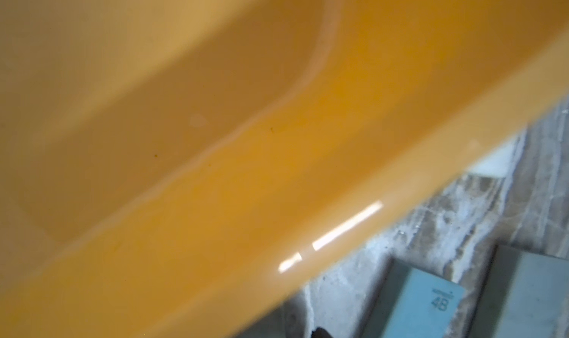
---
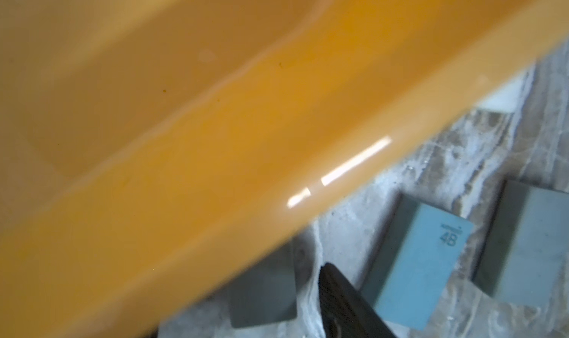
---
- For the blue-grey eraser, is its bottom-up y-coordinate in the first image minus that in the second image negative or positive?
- Negative
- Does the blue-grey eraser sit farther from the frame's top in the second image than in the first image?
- No
